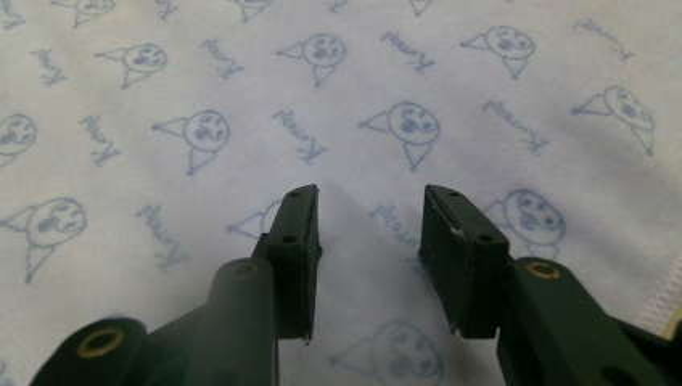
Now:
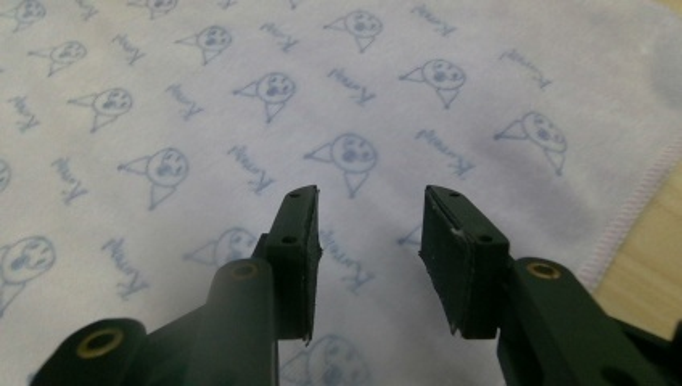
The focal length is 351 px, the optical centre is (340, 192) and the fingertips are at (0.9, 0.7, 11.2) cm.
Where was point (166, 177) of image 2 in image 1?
[206, 141]
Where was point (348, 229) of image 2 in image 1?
[410, 204]
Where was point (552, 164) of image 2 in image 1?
[641, 143]
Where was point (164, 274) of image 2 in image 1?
[207, 246]
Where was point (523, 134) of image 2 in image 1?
[606, 110]
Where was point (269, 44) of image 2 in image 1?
[315, 3]
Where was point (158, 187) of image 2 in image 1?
[197, 151]
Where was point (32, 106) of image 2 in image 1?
[58, 60]
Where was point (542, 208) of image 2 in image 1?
[631, 190]
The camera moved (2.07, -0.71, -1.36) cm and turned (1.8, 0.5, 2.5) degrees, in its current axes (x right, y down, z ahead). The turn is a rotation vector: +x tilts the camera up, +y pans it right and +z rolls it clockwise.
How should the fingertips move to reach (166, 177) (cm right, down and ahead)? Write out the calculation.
Same point in image 1: (206, 141)
Lens distortion: small
With the camera's turn undone = (206, 141) rotated by (-1.8, -0.5, -2.5) degrees = (201, 158)
Disparity in x = 201 - 166 = 35 px
Pixels from centre = 201 - 340 = -139 px
Depth = (focal length * move right - pixels from centre * move ahead) / disparity = (351 * 2.07 - (-139) * (-1.36)) / 35 = (726.57 - 189.04) / 35 = 537.53 / 35 = 15.4 cm
Right of the camera = (x - centre x) * depth / focal length = (166 - 340) * 15.4 / 351 = -7.6 cm
Down from the camera = (y - centre y) * depth / focal length = (177 - 192) * 15.4 / 351 = -0.7 cm
Offset = (right, down, depth) - fingertips = (-7.6, -0.7, 15.4) - (0.9, 0.7, 11.2) = (-8.5, -1.4, 4.2) cm
Between the fingers? no
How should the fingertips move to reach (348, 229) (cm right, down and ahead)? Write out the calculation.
Same point in image 1: (410, 204)
Lens distortion: small
With the camera's turn undone = (410, 204) rotated by (-1.8, -0.5, -2.5) degrees = (408, 212)
Disparity in x = 408 - 348 = 60 px
Pixels from centre = 408 - 340 = 68 px
Depth = (focal length * move right - pixels from centre * move ahead) / disparity = (351 * 2.07 - 68 * (-1.36)) / 60 = (726.57 - (-92.48)) / 60 = 819.05 / 60 = 13.7 cm
Right of the camera = (x - centre x) * depth / focal length = (348 - 340) * 13.7 / 351 = 0.3 cm
Down from the camera = (y - centre y) * depth / focal length = (229 - 192) * 13.7 / 351 = 1.4 cm
Offset = (right, down, depth) - fingertips = (0.3, 1.4, 13.7) - (0.9, 0.7, 11.2) = (-0.6, 0.7, 2.5) cm
Between the fingers? no
